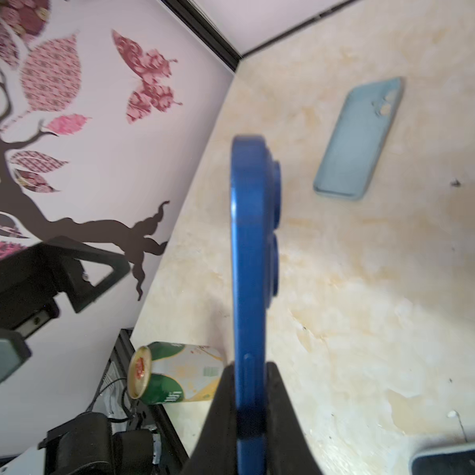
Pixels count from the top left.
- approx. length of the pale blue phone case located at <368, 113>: 0.152 meters
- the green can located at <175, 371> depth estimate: 0.322 meters
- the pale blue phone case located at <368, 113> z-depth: 0.343 meters
